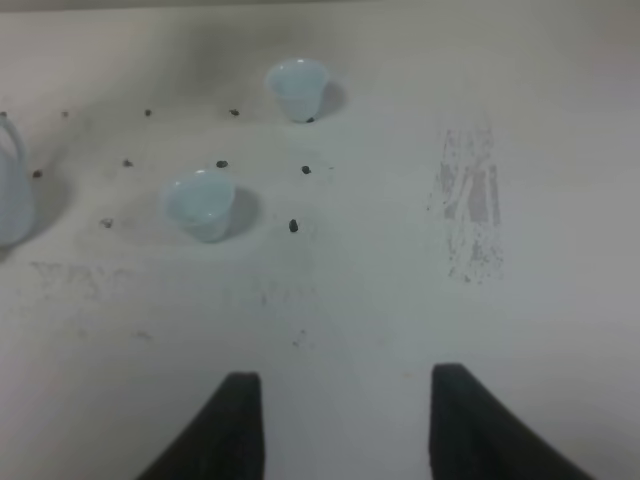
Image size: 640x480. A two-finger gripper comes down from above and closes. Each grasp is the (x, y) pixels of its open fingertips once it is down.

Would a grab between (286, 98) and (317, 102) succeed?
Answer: No

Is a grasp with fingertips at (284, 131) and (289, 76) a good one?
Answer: Yes

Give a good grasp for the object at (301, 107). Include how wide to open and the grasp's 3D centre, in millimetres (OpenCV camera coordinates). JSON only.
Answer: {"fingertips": [[259, 108], [341, 95]], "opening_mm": 78, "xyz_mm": [-17, -134, 567]}

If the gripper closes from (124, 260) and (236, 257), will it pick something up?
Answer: No

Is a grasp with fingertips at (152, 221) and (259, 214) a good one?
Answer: Yes

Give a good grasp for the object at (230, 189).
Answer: [[157, 237], [253, 204]]

